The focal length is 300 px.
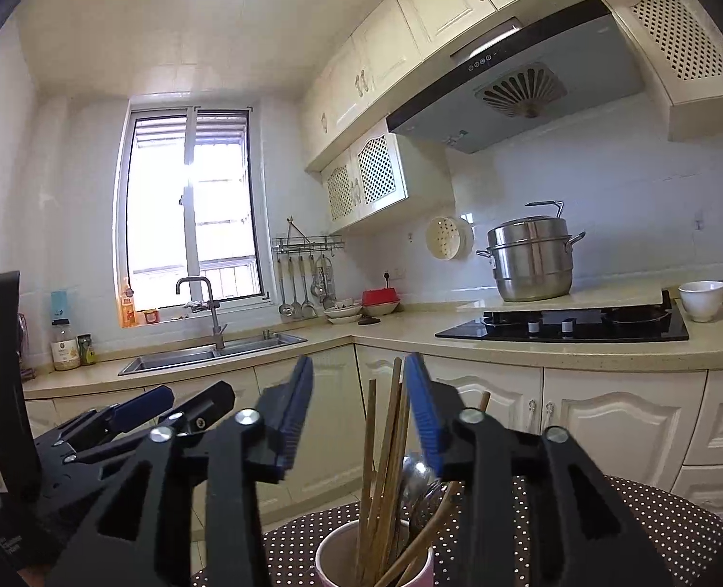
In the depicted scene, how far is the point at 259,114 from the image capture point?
1.63m

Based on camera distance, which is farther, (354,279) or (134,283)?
(354,279)

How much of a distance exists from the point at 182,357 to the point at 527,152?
1734mm

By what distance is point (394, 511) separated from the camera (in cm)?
17.5

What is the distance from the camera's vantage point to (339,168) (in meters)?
1.63

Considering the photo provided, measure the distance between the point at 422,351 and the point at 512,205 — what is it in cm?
75.5

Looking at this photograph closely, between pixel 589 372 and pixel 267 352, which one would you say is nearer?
pixel 589 372

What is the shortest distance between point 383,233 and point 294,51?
1.29 metres

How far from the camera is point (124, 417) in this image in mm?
134

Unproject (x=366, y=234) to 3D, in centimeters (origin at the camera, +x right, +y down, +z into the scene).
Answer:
(3.5, -38.7, 191.4)

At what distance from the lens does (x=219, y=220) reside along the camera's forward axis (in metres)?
1.59

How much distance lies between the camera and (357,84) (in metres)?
1.18

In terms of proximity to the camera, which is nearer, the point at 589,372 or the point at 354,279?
the point at 589,372

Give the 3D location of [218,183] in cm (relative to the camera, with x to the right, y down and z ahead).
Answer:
(-88.2, -67.5, 158.9)

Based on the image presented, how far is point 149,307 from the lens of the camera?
4.428 ft

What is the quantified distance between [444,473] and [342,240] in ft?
6.08

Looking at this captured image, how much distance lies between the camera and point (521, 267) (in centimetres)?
78.3
